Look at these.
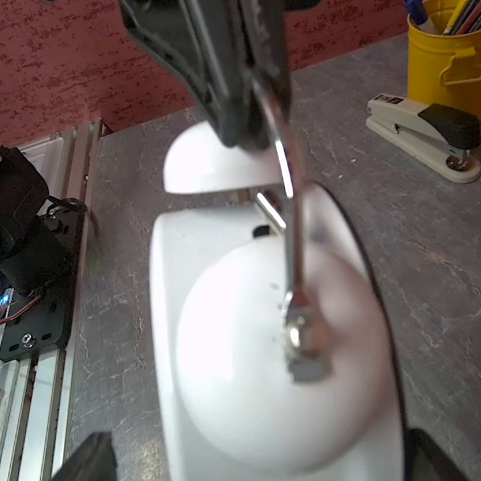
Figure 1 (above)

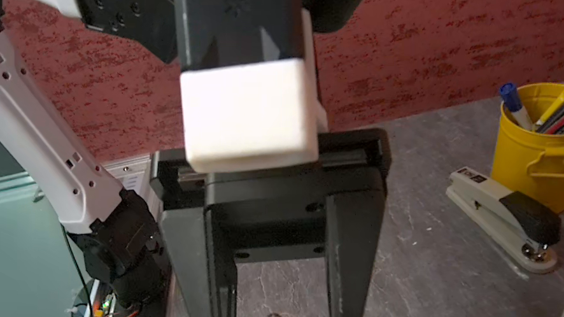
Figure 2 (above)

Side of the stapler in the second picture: right.
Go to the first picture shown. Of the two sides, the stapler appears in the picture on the right.
